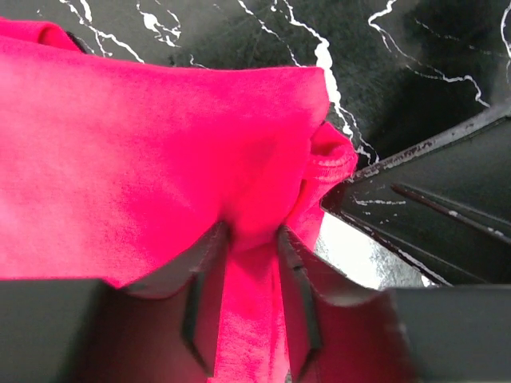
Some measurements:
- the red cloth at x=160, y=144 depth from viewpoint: 5.2 in.
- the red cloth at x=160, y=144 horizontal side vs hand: Left.
